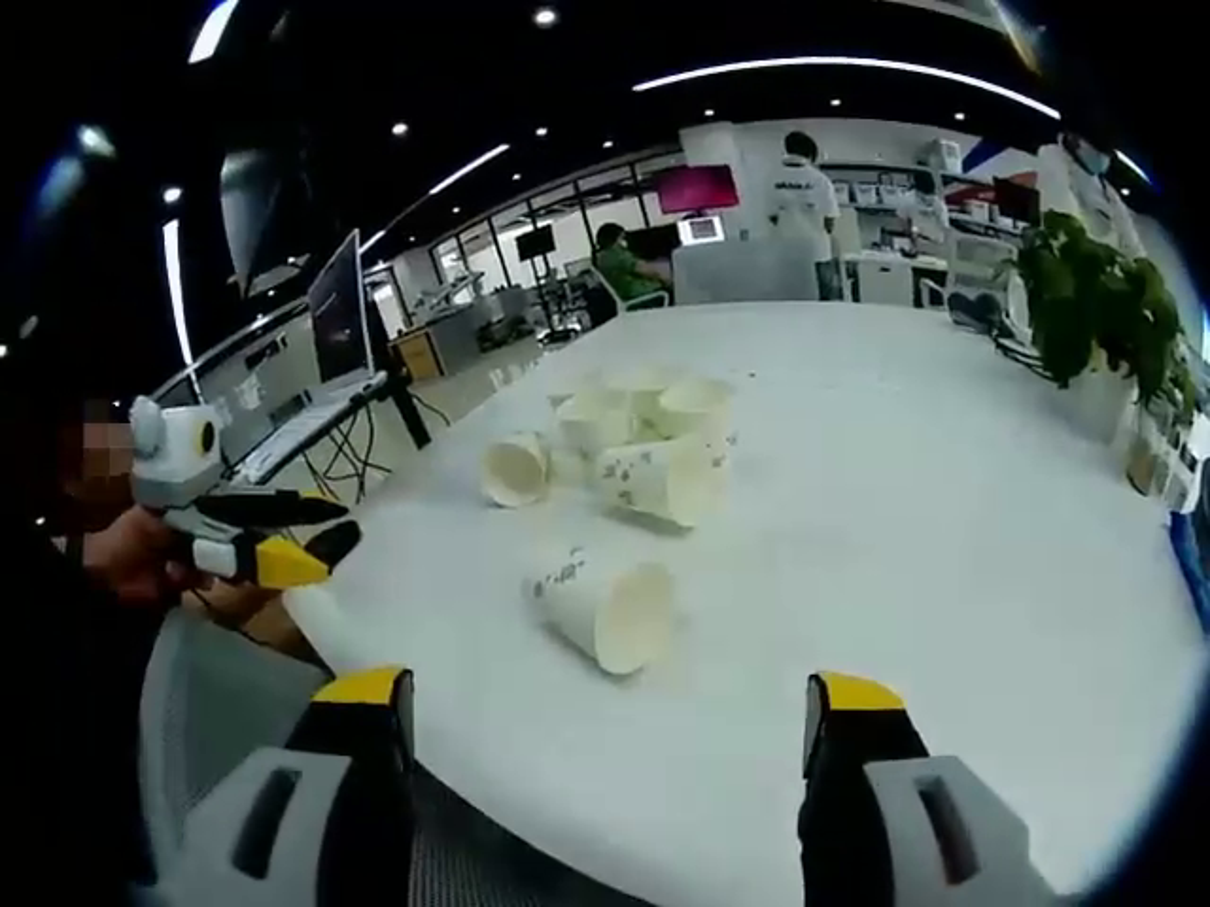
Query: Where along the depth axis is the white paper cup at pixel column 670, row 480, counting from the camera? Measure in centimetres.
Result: ~29.4 centimetres.
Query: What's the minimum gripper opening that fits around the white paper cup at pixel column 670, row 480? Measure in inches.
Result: ~2.3 inches.
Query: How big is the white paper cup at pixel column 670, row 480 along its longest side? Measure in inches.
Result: ~4.6 inches.
